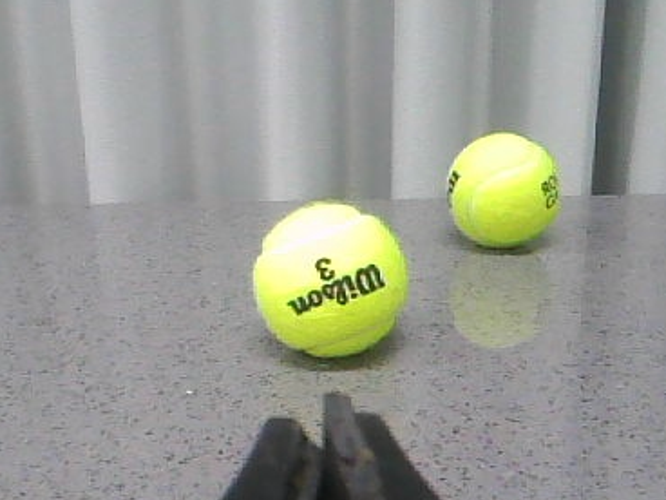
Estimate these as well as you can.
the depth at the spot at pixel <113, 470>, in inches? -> 12.0in
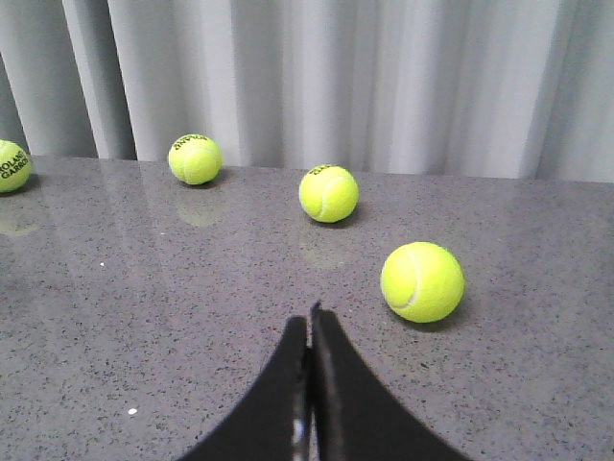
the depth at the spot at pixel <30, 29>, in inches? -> 25.8in
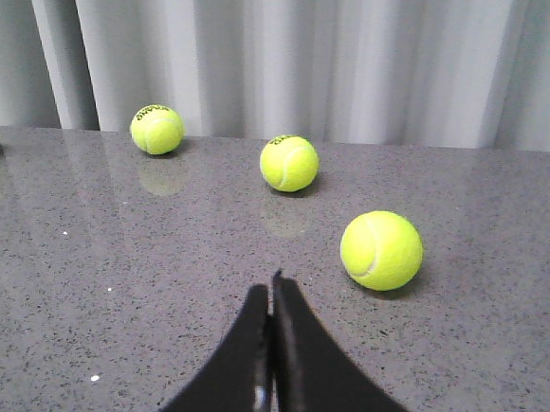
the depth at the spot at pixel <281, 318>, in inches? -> 3.7in
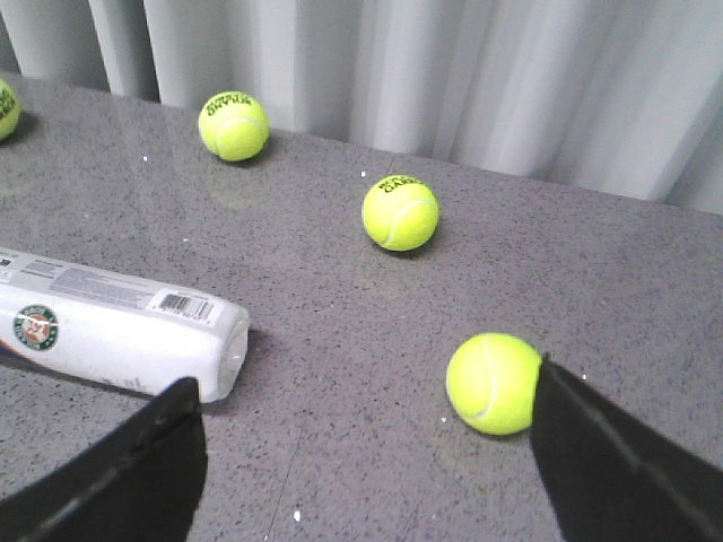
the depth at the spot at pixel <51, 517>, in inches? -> 2.7in
